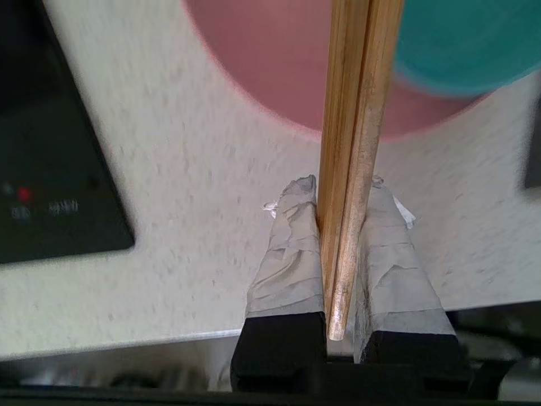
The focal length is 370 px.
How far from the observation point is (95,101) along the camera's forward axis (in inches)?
9.63

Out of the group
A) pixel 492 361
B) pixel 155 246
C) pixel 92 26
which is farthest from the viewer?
pixel 492 361

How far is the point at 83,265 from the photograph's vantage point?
30.3 centimetres

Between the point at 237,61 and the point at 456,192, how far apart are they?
0.583 feet

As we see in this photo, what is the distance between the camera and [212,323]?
326mm

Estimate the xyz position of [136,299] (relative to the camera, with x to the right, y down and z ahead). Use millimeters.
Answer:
(-114, 83, 318)

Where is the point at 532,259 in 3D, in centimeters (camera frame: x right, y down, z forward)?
(21.2, 4.6, 28.0)

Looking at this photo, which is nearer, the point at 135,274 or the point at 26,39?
the point at 26,39

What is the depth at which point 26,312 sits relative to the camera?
1.082 ft

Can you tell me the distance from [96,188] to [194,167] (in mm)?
71

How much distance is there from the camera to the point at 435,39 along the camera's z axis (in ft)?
0.656

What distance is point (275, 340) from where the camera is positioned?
0.249ft

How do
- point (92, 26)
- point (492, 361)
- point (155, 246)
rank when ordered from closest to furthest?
point (92, 26), point (155, 246), point (492, 361)

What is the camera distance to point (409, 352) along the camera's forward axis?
7.2 centimetres

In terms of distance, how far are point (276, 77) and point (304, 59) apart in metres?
0.021

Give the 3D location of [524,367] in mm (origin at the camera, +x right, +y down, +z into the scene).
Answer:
(277, 180, 375)

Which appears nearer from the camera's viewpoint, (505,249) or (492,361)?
(505,249)

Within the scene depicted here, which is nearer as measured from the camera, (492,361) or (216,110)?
(216,110)

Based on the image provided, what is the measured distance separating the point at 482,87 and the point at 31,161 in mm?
283

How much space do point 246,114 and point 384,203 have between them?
0.155 meters

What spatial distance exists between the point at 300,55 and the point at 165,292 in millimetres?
217

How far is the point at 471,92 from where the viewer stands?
7.17 inches

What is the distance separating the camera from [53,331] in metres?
0.339
